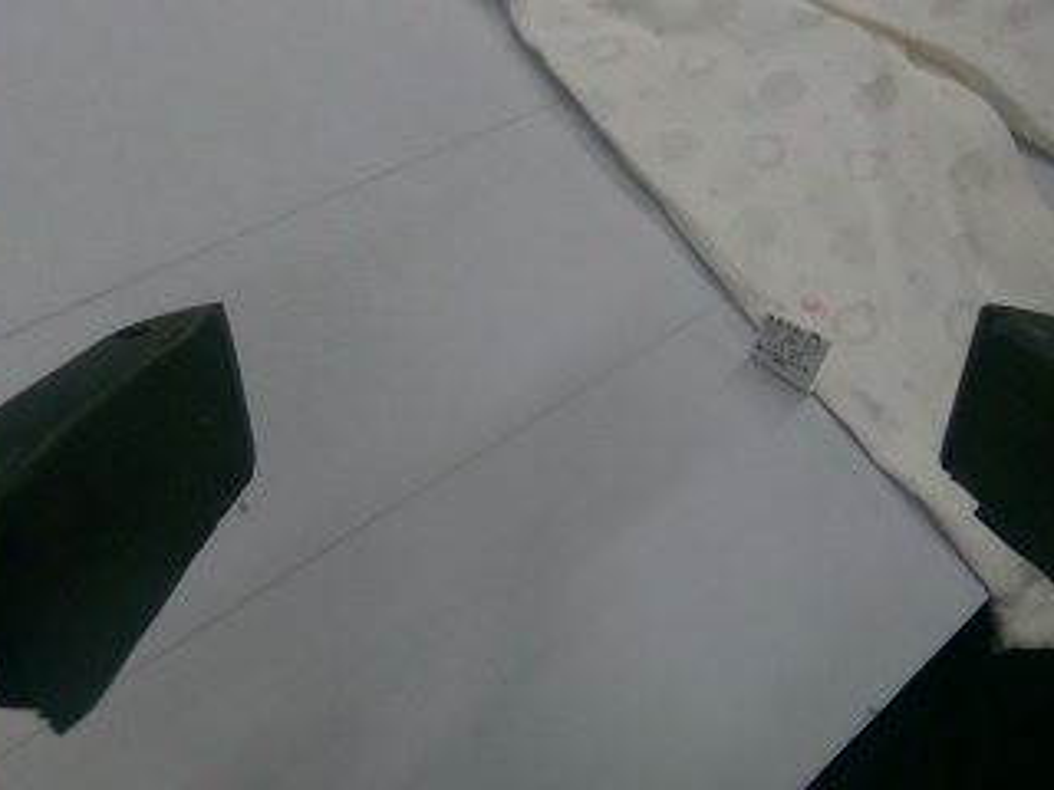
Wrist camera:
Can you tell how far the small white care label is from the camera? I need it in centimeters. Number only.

19.7

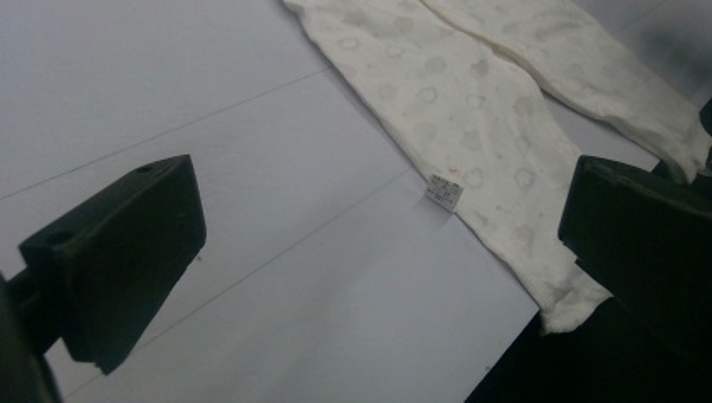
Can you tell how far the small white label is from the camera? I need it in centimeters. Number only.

20.6

